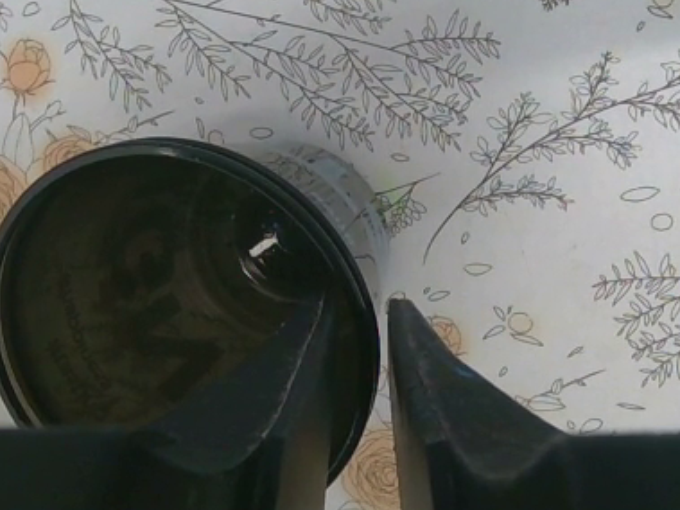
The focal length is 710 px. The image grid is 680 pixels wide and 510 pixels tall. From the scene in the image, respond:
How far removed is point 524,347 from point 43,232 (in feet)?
0.502

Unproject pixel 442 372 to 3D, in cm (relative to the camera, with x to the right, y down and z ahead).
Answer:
(1.4, 1.6, 9.9)

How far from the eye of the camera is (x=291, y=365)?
102 millimetres

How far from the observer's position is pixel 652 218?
215mm

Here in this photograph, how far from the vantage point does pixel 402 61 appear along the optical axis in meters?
0.219

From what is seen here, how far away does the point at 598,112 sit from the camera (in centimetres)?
20.9

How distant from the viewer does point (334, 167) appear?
229 millimetres

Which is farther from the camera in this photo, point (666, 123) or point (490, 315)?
point (490, 315)

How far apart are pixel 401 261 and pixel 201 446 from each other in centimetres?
16.9

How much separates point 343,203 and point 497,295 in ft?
0.198

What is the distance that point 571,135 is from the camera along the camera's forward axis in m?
0.213

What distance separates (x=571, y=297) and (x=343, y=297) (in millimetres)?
110

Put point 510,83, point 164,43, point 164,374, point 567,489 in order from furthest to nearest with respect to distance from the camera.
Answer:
1. point 164,43
2. point 510,83
3. point 164,374
4. point 567,489

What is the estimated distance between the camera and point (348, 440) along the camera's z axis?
0.520ft

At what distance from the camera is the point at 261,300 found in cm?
23.0

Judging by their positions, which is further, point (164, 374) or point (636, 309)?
point (636, 309)

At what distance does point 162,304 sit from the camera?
206 millimetres

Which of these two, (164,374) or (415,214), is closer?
(164,374)

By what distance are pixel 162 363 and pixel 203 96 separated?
0.307 ft

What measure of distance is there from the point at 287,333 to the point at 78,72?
0.558 ft

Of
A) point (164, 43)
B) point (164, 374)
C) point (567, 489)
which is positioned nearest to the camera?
point (567, 489)

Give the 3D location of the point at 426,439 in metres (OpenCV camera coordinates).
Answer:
(0.009, 0.020, 0.076)

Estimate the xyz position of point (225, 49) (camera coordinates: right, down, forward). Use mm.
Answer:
(-38, -68, 231)
